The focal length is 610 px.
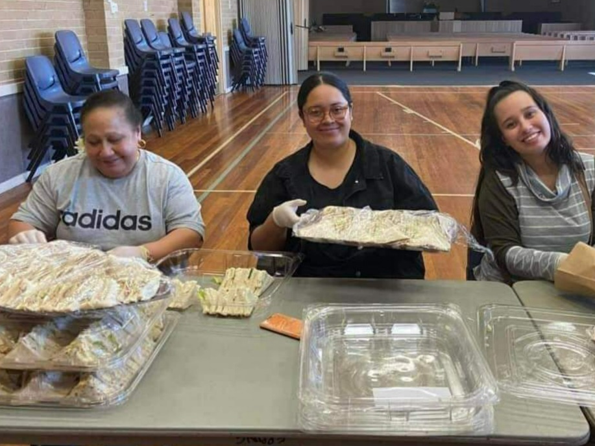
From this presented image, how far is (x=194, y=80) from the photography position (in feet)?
26.7

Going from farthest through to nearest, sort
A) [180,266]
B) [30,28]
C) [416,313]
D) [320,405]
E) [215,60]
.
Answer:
[215,60]
[30,28]
[180,266]
[416,313]
[320,405]

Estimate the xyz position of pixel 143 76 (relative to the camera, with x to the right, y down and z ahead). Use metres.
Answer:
(-1.69, -1.60, 6.65)

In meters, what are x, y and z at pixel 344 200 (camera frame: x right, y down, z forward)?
(0.14, -0.07, 1.80)

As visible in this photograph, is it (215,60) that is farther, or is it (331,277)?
(215,60)

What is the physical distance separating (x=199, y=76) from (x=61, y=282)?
7.48 meters

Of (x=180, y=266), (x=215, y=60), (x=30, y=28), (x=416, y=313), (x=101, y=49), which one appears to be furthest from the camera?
(x=215, y=60)

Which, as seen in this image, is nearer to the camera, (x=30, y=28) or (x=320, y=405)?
(x=320, y=405)

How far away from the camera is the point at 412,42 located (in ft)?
44.1

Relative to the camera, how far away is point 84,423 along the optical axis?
3.31 ft

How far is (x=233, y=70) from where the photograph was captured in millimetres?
10996

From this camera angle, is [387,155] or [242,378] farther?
[387,155]

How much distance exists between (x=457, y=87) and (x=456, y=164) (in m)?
5.76

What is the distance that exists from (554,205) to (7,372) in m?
1.46

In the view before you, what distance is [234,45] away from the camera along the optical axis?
1061cm

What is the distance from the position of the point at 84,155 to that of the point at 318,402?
1.23 metres

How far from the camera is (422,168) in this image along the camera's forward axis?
5.17 m

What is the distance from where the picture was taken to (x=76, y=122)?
4729 mm

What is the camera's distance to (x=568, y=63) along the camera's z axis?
14064 mm

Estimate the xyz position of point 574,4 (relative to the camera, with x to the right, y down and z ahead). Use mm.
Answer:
(7991, -6315, 17506)

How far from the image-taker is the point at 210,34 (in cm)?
958

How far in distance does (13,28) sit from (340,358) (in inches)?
180

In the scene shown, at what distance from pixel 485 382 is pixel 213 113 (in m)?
7.87
